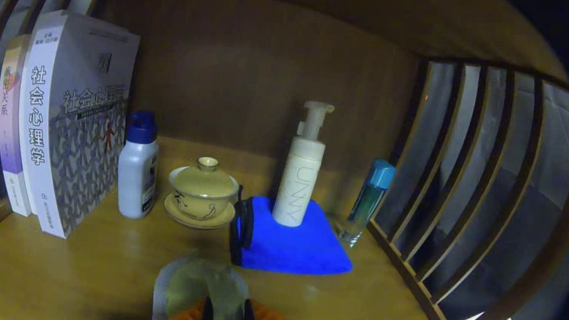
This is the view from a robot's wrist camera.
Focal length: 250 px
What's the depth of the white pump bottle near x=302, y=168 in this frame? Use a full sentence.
From the viewpoint of this photo, the white pump bottle near x=302, y=168 is 29.7 centimetres away.
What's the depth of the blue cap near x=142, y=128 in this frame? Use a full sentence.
From the viewpoint of this photo, the blue cap near x=142, y=128 is 22.0 centimetres away.
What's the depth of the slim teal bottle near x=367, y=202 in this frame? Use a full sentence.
From the viewpoint of this photo, the slim teal bottle near x=367, y=202 is 32.7 centimetres away.
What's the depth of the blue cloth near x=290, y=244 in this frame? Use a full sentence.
From the viewpoint of this photo, the blue cloth near x=290, y=244 is 26.2 centimetres away.
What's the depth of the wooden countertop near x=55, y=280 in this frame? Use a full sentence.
From the viewpoint of this photo, the wooden countertop near x=55, y=280 is 11.8 centimetres away.
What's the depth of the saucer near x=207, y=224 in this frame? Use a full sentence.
From the viewpoint of this photo, the saucer near x=207, y=224 is 26.6 centimetres away.
